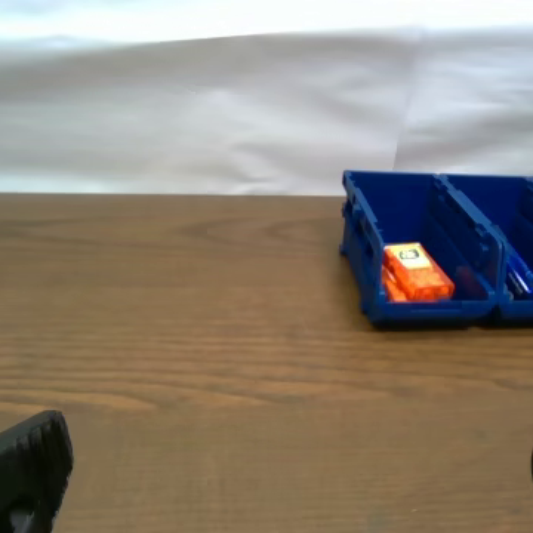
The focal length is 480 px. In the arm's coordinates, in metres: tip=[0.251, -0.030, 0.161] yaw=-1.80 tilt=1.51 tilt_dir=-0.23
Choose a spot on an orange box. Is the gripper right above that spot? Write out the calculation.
Orange box: at (425, 283)
Spot straight below the gripper: below the image
Offset right in the image ≈ 0.099 m
Offset up in the image ≈ 0.267 m
Image right, in the arm's axes = (cos(yaw), sin(yaw)) = (cos(-1.80), sin(-1.80)) = (-0.227, -0.974)
Image up, in the arm's axes = (-sin(yaw), cos(yaw)) = (0.974, -0.227)
Move = offset right * image right + offset up * image up = 0.099 * (-0.227, -0.974) + 0.267 * (0.974, -0.227) = (0.238, -0.157) m
Target = tip + move = (0.251, -0.030) + (0.238, -0.157) = (0.489, -0.187) m
Distance to move = sqrt(0.238^2 + (-0.157)^2) = 0.285 m
Lined up (within 0.02 m)? 0.285 >= 0.02, so no
